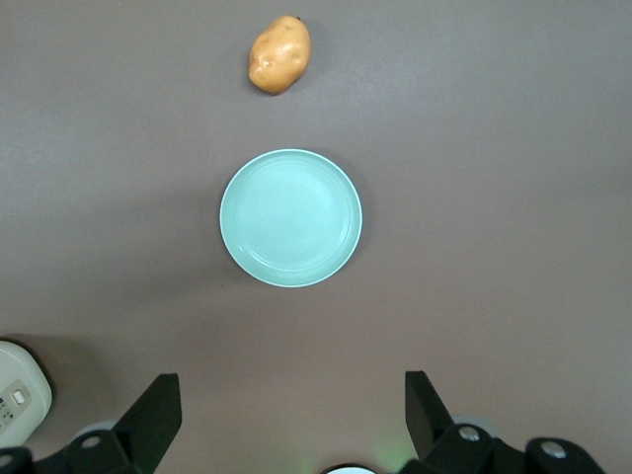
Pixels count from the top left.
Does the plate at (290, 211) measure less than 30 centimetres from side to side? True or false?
true
